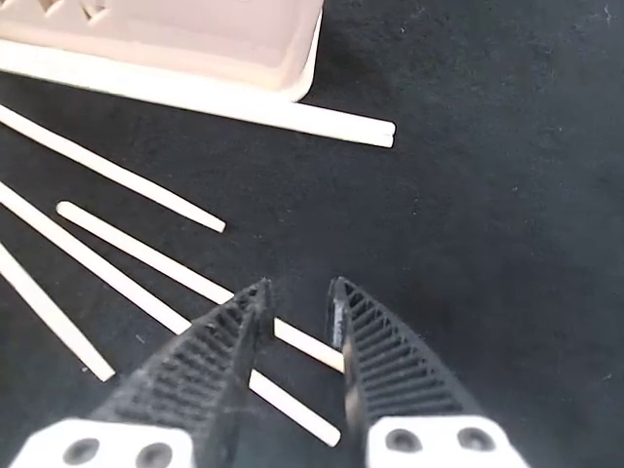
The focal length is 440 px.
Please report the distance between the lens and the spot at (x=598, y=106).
21.9 cm

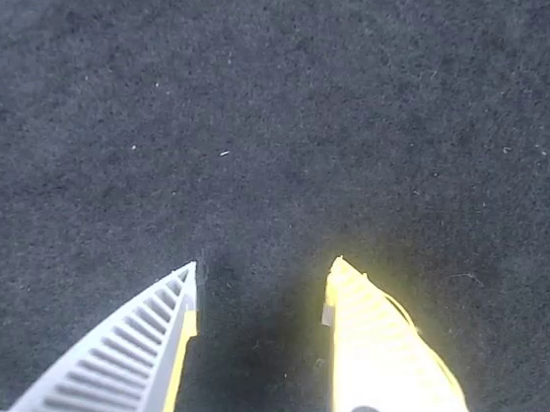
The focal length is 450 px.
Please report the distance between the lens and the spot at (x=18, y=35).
11.9 cm

